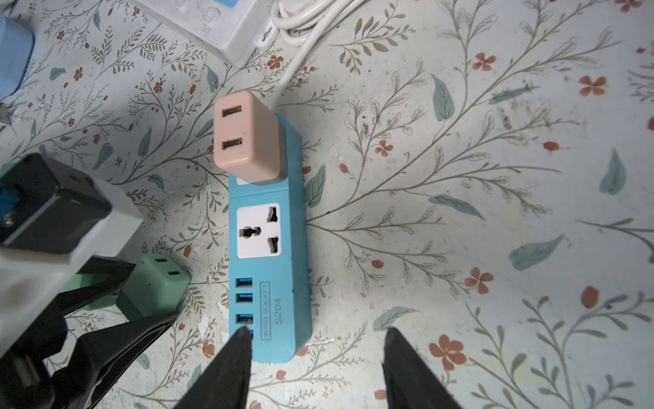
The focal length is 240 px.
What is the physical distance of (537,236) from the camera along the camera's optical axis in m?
0.153

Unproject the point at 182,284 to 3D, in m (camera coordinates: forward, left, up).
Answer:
(0.200, 0.122, -0.063)

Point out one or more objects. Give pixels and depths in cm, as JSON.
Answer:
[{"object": "pink plug", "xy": [246, 137], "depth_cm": 12.7}, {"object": "blue power strip", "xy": [295, 253], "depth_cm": 16.5}, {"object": "green plug", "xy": [154, 287], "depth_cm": 18.8}]

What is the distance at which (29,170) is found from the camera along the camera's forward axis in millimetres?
107

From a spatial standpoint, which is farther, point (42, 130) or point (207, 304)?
point (42, 130)

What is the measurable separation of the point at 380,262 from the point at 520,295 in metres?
0.083

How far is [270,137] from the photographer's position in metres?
0.147

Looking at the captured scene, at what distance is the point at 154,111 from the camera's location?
25.0 centimetres

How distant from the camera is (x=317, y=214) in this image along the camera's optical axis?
0.191m

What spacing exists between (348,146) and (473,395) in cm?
17.1

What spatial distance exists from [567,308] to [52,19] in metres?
0.635

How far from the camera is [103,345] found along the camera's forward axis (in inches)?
5.43

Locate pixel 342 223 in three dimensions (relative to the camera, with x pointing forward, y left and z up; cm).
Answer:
(18.4, -1.1, -1.3)

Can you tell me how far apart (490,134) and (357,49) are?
11.8 centimetres

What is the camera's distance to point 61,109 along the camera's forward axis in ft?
0.957

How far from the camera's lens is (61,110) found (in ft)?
0.956

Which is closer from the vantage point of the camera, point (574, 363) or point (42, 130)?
point (574, 363)

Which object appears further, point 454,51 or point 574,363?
point 454,51
